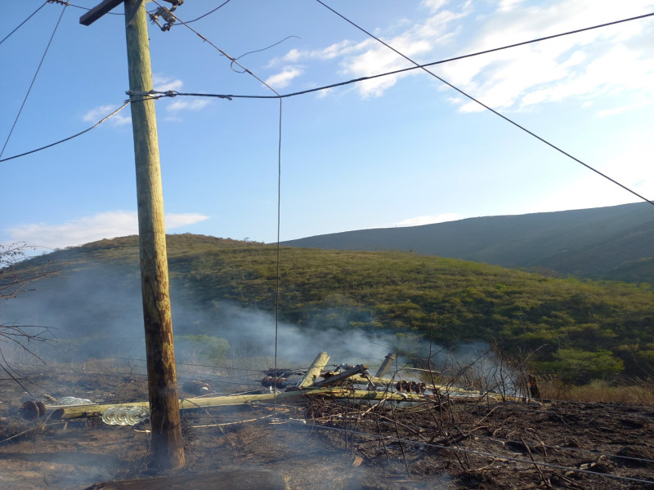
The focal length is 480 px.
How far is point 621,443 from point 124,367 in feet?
39.7

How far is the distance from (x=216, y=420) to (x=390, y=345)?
12.4 metres

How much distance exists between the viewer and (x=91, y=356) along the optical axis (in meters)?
18.6

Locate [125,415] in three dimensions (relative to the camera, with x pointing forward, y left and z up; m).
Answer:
(7.27, 3.03, -2.56)

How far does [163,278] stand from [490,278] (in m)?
26.3

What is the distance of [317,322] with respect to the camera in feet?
75.3

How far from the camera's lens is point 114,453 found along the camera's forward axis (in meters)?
6.13

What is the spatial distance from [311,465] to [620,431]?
4833 millimetres

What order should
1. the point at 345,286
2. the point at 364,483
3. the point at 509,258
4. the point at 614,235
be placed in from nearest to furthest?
1. the point at 364,483
2. the point at 345,286
3. the point at 614,235
4. the point at 509,258

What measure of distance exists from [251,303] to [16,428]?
20.2 m

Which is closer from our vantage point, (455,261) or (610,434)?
(610,434)

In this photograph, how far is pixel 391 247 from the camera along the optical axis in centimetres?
6594

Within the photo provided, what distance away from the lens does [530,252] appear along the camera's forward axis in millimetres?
54250

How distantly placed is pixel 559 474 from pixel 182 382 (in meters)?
7.83

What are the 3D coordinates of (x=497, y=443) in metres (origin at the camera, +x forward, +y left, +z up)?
(6.57, -2.32, -2.69)

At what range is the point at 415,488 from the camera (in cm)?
497

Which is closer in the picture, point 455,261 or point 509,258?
point 455,261

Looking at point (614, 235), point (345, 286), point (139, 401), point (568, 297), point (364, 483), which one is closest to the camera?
point (364, 483)

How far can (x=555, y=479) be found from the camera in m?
5.08

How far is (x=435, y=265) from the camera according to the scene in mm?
33062

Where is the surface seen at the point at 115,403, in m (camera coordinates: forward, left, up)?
(7.59, 3.31, -2.49)

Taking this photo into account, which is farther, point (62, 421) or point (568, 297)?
point (568, 297)

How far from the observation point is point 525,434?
7.00 meters
